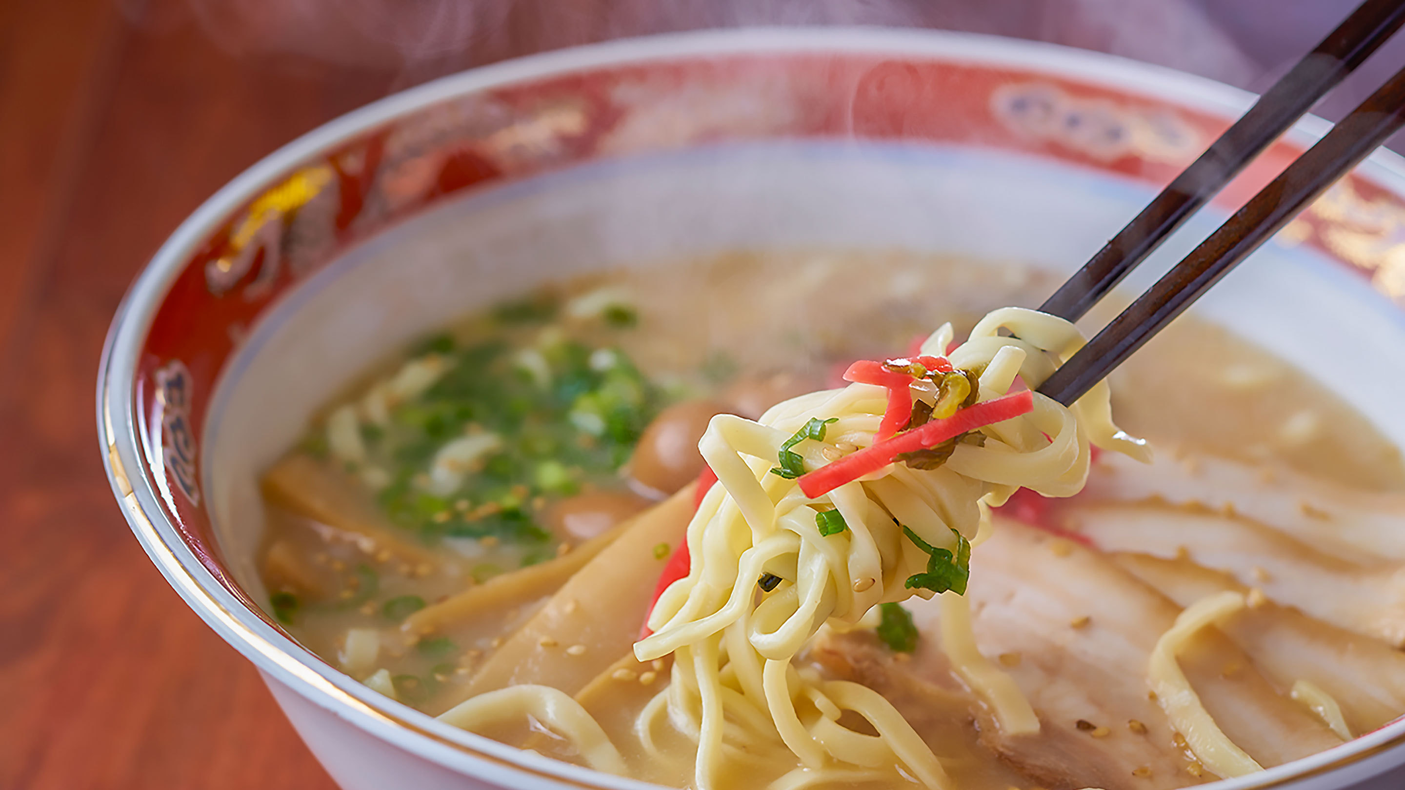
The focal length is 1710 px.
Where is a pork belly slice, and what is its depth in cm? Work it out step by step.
Pixel: (1100, 668)
Edge pixels: (911, 601), (1311, 752)
Size in the image = sqrt((1311 - 911)^2 + (752 - 601)^2) = 428 px
Physical size ≈ 6.3 cm
Distance = focal length * physical size / size in the image = 1710 * 6.3 / 428 = 25.2 cm
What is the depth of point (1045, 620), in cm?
26.1
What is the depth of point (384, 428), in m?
0.309
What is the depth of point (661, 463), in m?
0.290
